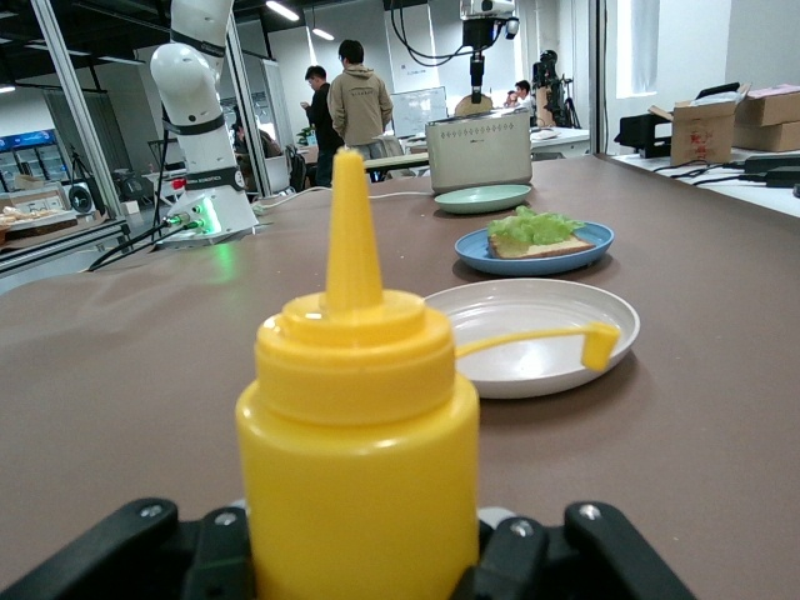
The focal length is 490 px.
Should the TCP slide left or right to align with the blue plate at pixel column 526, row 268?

right

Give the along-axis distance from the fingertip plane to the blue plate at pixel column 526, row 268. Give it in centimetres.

39

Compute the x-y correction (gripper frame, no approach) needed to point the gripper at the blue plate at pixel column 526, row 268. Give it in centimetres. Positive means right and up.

15, 5

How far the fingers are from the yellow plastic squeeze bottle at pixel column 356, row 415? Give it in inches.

4

